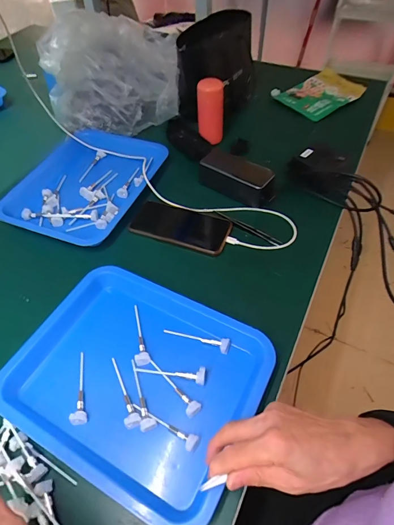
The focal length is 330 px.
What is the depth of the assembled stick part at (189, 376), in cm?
40.2
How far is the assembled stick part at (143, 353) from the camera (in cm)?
43.7
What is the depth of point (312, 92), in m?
0.80
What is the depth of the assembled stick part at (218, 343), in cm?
43.0
